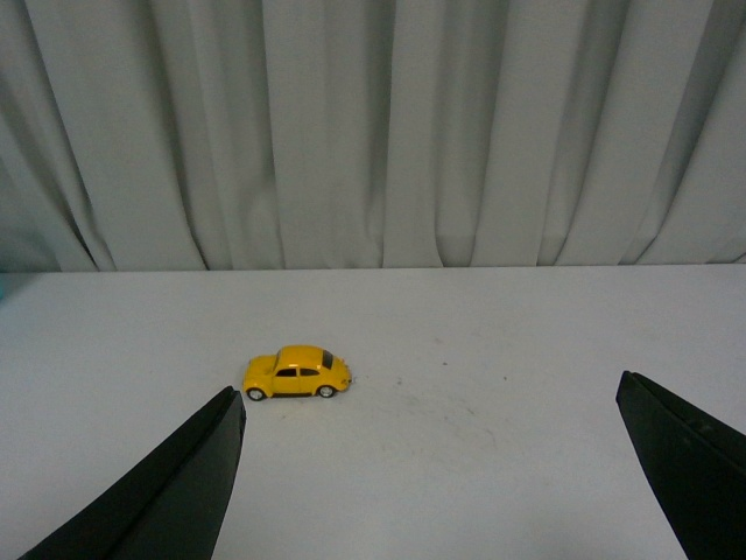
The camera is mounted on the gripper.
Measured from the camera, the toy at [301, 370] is 43.2 cm away.
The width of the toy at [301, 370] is 4.8 cm.
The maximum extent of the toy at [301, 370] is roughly 9.8 cm.
